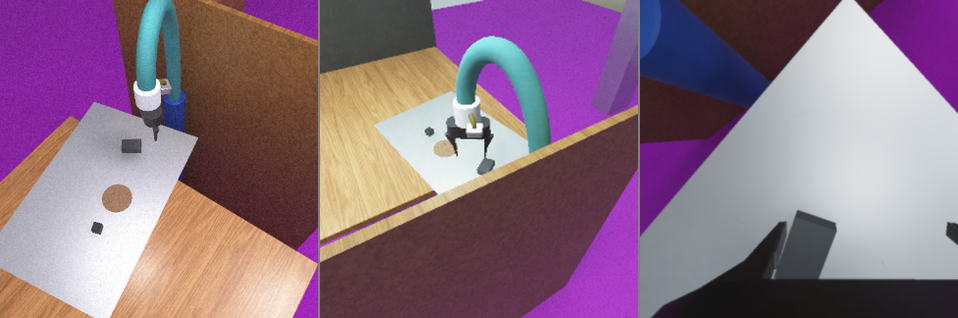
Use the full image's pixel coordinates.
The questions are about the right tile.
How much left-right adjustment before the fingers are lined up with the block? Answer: 3.8 centimetres to the left or so.
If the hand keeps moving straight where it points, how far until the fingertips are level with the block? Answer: Looks like 10.7 centimetres.
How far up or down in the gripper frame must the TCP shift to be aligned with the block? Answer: Offset is 6.1 centimetres down.
